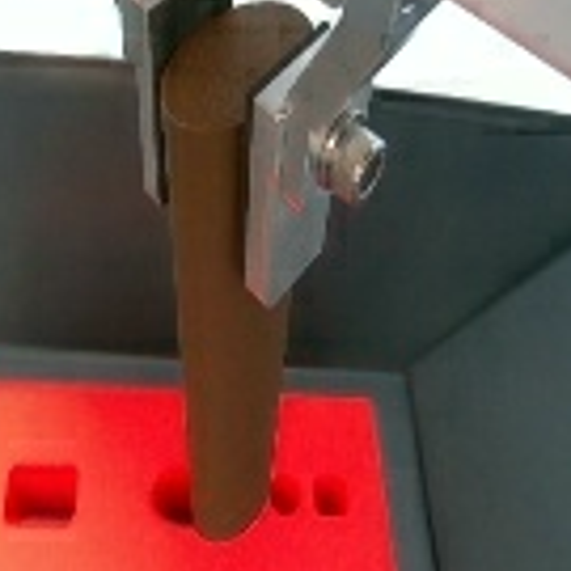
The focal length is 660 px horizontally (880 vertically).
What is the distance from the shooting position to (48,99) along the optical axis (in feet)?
1.121

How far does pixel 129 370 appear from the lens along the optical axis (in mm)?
422

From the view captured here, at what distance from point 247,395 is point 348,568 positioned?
184 mm

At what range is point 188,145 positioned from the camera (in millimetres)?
125

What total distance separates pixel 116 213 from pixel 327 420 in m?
0.152

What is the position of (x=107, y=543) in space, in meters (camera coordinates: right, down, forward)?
(-0.089, 0.098, 0.319)

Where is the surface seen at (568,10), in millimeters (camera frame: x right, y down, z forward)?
(27, -20, 70)

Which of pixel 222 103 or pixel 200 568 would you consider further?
pixel 200 568

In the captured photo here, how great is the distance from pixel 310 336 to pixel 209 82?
320mm

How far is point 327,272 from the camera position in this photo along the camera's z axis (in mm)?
419

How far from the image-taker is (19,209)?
0.369 m

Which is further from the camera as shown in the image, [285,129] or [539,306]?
[539,306]

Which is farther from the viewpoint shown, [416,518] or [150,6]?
[416,518]

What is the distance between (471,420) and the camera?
1.390ft

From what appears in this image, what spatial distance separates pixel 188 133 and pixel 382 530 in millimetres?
270

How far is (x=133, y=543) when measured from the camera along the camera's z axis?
0.322 meters

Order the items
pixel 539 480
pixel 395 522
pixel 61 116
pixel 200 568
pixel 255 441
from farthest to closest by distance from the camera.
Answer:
pixel 395 522
pixel 539 480
pixel 61 116
pixel 200 568
pixel 255 441

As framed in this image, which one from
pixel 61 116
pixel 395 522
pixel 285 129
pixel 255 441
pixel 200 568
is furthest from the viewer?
pixel 395 522

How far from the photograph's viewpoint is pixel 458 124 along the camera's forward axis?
377 millimetres

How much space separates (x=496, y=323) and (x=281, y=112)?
1.141ft

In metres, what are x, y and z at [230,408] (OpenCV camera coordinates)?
(-0.016, 0.026, 0.186)

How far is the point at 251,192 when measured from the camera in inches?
5.17

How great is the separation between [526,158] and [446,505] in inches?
6.28
